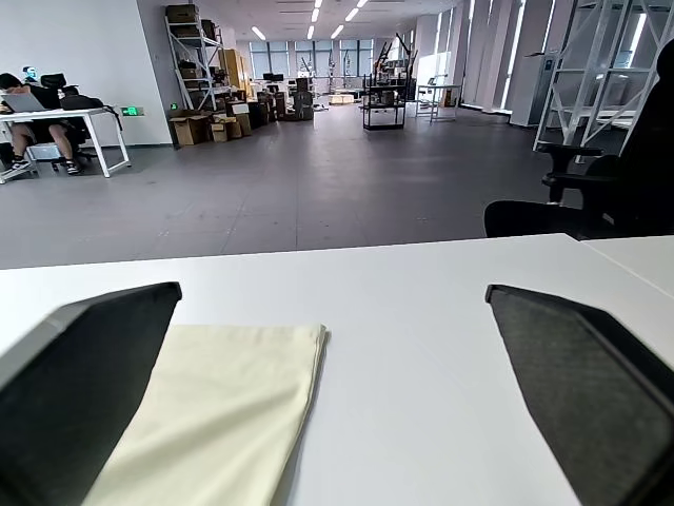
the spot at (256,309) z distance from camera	39.1 cm
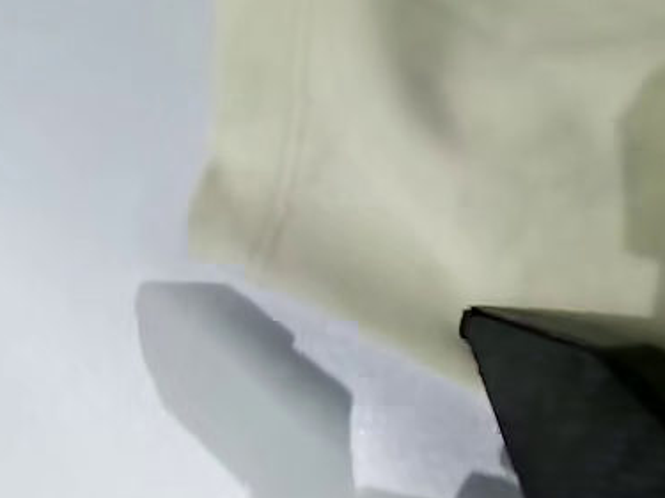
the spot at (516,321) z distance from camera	8.7 cm
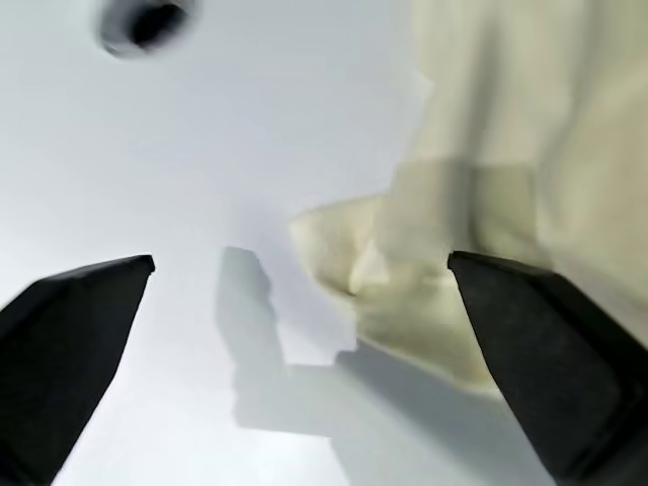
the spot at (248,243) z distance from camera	14.3 cm
